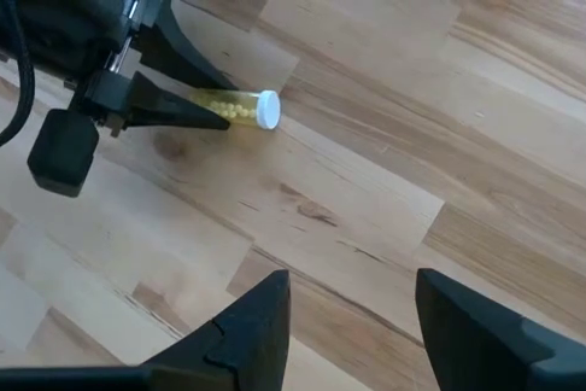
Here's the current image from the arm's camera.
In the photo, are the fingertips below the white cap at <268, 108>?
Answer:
Yes.
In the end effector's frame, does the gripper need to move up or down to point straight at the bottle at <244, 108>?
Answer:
Up.
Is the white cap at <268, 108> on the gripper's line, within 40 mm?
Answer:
No.
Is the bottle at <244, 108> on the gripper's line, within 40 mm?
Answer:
No.
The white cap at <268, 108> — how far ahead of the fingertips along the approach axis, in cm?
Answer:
Approx. 19.1 cm.
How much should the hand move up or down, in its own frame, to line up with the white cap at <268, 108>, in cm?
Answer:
3.1 cm up.
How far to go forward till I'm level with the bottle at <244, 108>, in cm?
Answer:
Approx. 18.9 cm.
